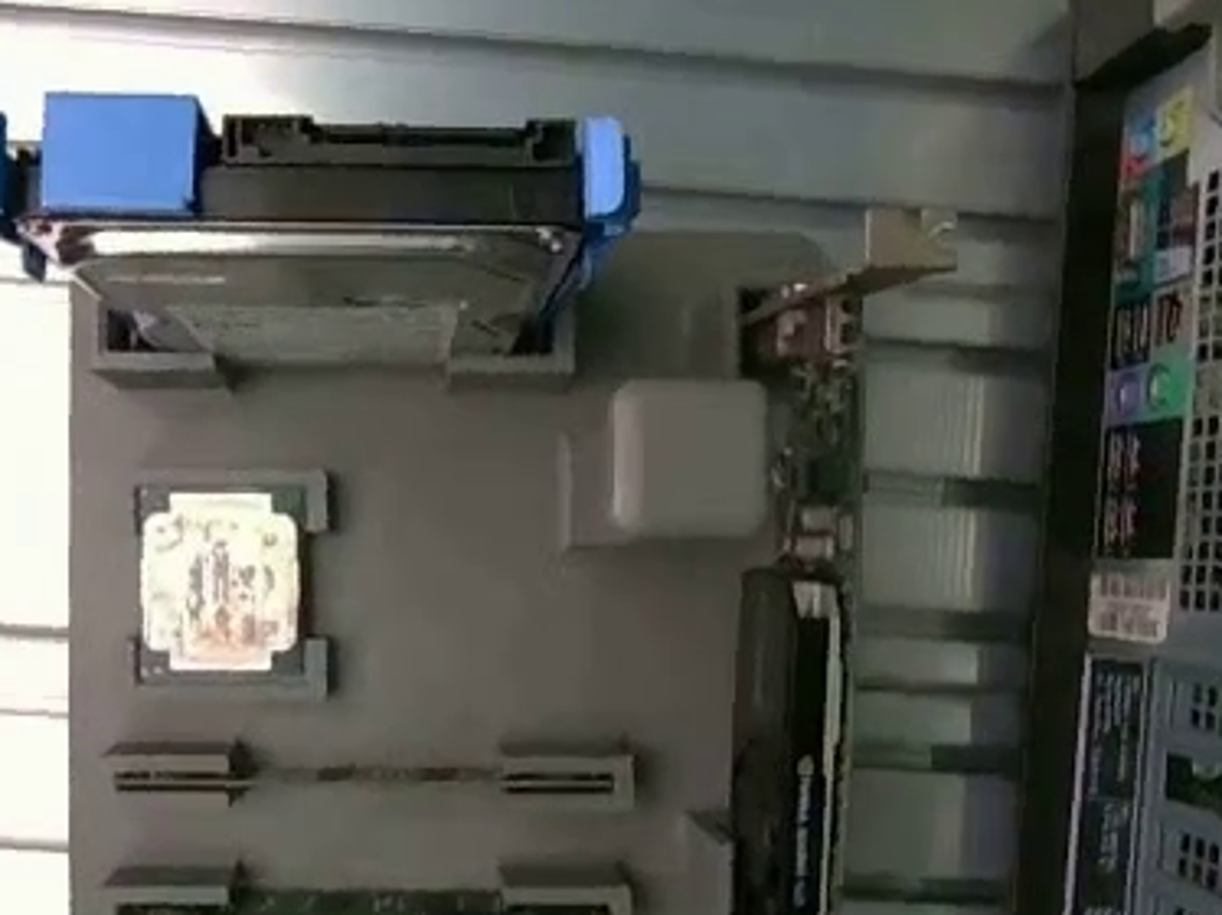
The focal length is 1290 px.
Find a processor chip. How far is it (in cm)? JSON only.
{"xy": [220, 576], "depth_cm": 35.3}
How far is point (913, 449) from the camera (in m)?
0.378
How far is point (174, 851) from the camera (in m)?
0.367
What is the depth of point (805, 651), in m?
0.297
